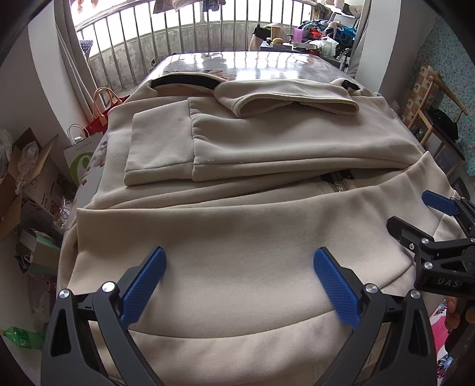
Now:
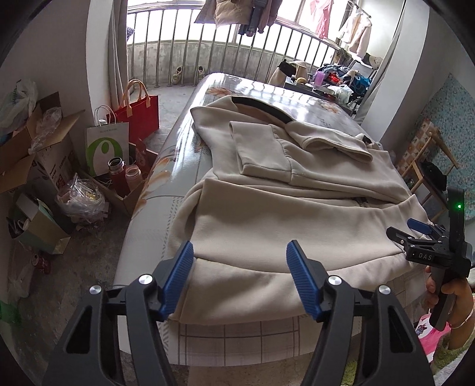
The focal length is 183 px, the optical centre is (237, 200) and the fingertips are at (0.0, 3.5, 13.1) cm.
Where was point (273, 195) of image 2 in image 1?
[149, 212]
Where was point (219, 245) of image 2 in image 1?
[90, 285]
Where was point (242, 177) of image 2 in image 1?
[123, 191]
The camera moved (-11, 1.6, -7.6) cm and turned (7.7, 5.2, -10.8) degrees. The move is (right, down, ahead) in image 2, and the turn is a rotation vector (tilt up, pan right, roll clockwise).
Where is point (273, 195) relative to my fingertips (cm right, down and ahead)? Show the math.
Match in image 1: (149, 212)
Lens distortion: small
Corrected for the turn = (149, 212) rotated by (-7.7, -5.2, 10.8) degrees = (123, 219)
Parallax in x = 123 - 273 = -150 px
Pixels from centre = 123 - 237 = -114 px
Depth = (focal length * move right - pixels from centre * move ahead) / parallax = (183 * (-11) - (-114) * (-7.6)) / (-150) = (-2013 - 866.4) / (-150) = -2879.4 / (-150) = 19.2 cm
Right of the camera = (x - centre x) * depth / focal length = (273 - 237) * 19.2 / 183 = 3.8 cm
Down from the camera = (y - centre y) * depth / focal length = (195 - 200) * 19.2 / 183 = -0.5 cm
From the fingertips = (right, down, depth) - fingertips = (3.8, -0.5, 19.2) - (0.0, 3.5, 13.1) = (3.8, -4.0, 6.1) cm
Between the fingers? no
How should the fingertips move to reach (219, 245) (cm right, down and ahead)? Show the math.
Match in image 1: (90, 285)
Lens distortion: too large to triangulate
Estimated depth ~ 14.3 cm
Right of the camera = (x - centre x) * depth / focal length = (219 - 237) * 14.3 / 183 = -1.4 cm
Down from the camera = (y - centre y) * depth / focal length = (245 - 200) * 14.3 / 183 = 3.5 cm
From the fingertips = (right, down, depth) - fingertips = (-1.4, 3.5, 14.3) - (0.0, 3.5, 13.1) = (-1.4, 0.0, 1.2) cm
Between the fingers? maybe
